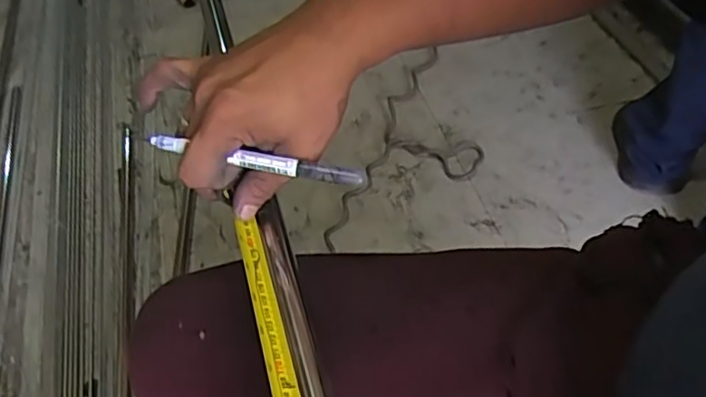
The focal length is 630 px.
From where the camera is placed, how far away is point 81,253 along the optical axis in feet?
3.844

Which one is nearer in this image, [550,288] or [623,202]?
[550,288]

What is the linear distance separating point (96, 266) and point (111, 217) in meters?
0.117

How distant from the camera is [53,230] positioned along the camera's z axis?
1.189m

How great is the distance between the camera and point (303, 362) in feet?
1.257

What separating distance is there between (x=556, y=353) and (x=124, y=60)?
1.479 m

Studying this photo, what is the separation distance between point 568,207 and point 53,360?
99.1cm

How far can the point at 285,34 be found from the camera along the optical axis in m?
0.413

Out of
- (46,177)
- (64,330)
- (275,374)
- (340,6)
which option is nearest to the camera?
(275,374)

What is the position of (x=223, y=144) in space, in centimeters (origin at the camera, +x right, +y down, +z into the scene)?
(-8.3, -3.4, 39.9)

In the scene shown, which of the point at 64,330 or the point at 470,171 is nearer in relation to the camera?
the point at 64,330

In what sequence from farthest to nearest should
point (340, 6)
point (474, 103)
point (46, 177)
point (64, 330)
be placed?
point (474, 103) → point (46, 177) → point (64, 330) → point (340, 6)

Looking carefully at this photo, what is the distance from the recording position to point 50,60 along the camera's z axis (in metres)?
1.561

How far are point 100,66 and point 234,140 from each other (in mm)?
1329

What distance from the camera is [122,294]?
112.7cm

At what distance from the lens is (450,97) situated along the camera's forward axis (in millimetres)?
1434

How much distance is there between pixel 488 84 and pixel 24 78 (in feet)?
3.631

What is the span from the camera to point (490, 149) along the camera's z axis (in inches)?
54.12

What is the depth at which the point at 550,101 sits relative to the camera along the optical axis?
4.881ft

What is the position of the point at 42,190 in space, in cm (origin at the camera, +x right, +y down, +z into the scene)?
(-64.0, -1.6, 126.1)

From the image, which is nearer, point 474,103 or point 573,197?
point 573,197

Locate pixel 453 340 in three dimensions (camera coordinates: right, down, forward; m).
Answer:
(0.061, 0.087, 0.389)

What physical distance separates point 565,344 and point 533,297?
0.037m
